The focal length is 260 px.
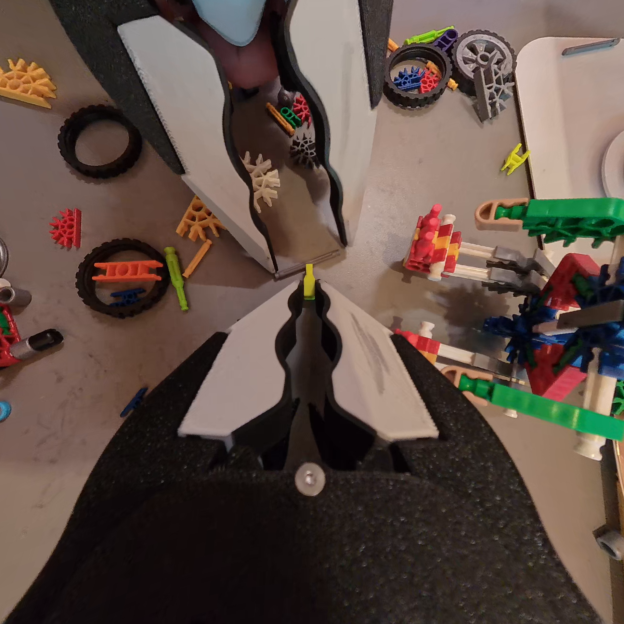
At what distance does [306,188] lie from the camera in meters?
0.16

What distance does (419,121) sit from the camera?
174mm

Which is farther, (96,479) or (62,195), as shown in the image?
(62,195)

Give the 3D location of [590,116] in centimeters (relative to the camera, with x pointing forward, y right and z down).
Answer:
(17.6, 18.7, -13.1)

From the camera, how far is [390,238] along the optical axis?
0.530ft

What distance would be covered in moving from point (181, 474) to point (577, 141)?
277 mm

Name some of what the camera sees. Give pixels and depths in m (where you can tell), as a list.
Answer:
- small yellow-green rod (308, 285)
- grey rod (302, 266): 0.155 m

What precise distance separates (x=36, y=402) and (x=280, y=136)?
0.21 m

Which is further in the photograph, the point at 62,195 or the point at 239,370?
the point at 62,195

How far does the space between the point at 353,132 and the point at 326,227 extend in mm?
58

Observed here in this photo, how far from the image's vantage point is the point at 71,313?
146 millimetres

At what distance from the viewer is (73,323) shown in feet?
0.48

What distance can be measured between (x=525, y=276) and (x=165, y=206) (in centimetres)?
20.1

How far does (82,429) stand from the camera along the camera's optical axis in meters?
0.14

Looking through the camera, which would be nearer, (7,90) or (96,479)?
(96,479)

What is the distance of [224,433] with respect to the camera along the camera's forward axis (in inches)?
2.50

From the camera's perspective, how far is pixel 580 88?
0.18 meters

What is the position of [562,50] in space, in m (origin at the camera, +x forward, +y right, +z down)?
(0.183, 0.175, -0.183)
